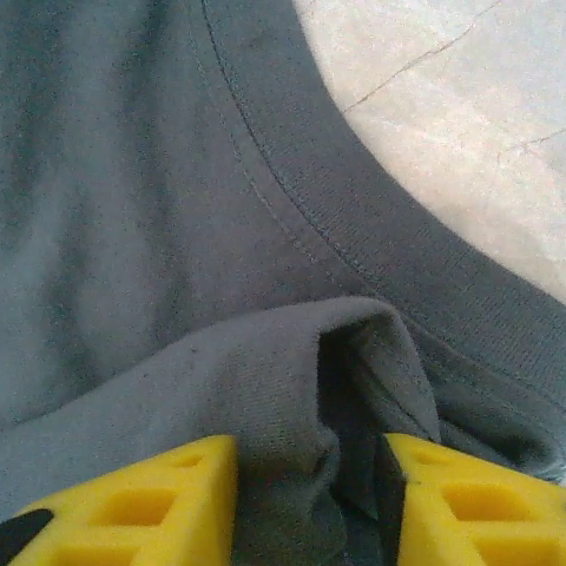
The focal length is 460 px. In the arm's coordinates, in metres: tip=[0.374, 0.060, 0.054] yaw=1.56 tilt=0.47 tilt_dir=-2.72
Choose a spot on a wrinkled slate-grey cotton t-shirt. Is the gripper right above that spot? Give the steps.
Wrinkled slate-grey cotton t-shirt: pixel (152, 176)
Going straight down, the gripper lands at: (307, 459)
Offset right in the picture ~ -0.053 m
Offset up in the picture ~ 0.066 m
Picture right, in the arm's axes = (cos(yaw), sin(yaw)) = (cos(1.56), sin(1.56)) = (0.011, 1.000)
Picture up, in the arm's axes = (-sin(yaw), cos(yaw)) = (-1.000, 0.011)
Move = offset right * picture right + offset up * picture up = -0.053 * (0.011, 1.000) + 0.066 * (-1.000, 0.011) = (-0.067, -0.052) m
New position = tip + move = (0.374, 0.060) + (-0.067, -0.052) = (0.307, 0.008) m
Length of the move = sqrt((-0.067)**2 + (-0.052)**2) = 0.085 m
Lined up (within 0.02 m)? 0.085 >= 0.02, so no
